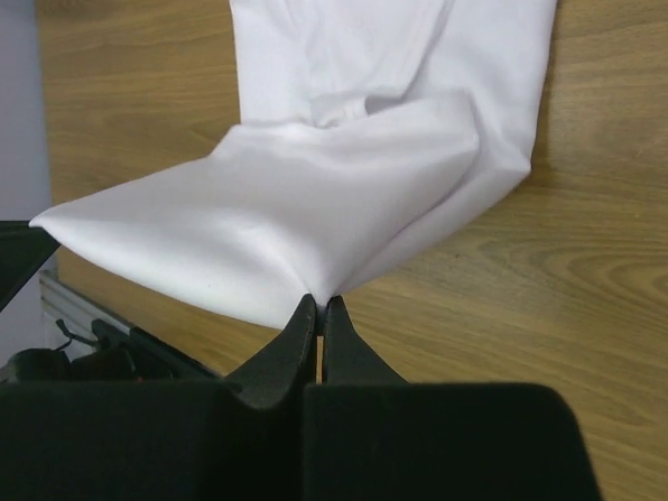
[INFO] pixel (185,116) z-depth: 42.6 cm
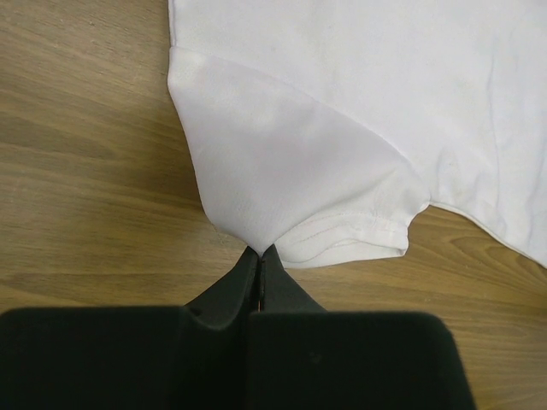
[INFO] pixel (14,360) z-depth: 3.1 cm
